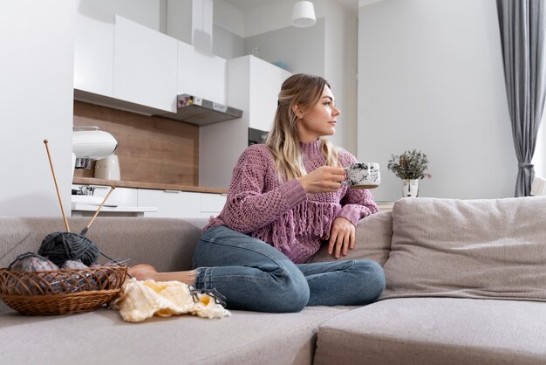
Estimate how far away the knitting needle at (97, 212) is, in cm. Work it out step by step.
Opposite edges: (113, 186), (81, 235)
Real span ≈ 17.0 cm
Span in the image = √((113 - 81)² + (235 - 186)²) = 59 px
Focal length ≈ 530 px
Depth = focal length × real span / span in the image = 530 × 17.0 / 59 = 152.7 cm
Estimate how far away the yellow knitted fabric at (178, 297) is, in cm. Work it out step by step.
Opposite edges: (112, 305), (222, 305)
Real span ≈ 27.7 cm
Span in the image = 222 - 112 = 110 px
Depth = focal length × real span / span in the image = 530 × 27.7 / 110 = 133.5 cm
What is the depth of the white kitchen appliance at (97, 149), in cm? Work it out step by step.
Opposite edges: (72, 146), (117, 146)
Real span ≈ 17.8 cm
Span in the image = 117 - 72 = 45 px
Depth = focal length × real span / span in the image = 530 × 17.8 / 45 = 209.6 cm
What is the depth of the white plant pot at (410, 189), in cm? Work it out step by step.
Opposite edges: (411, 179), (411, 197)
Real span ≈ 15.3 cm
Span in the image = 197 - 179 = 18 px
Depth = focal length × real span / span in the image = 530 × 15.3 / 18 = 450.5 cm
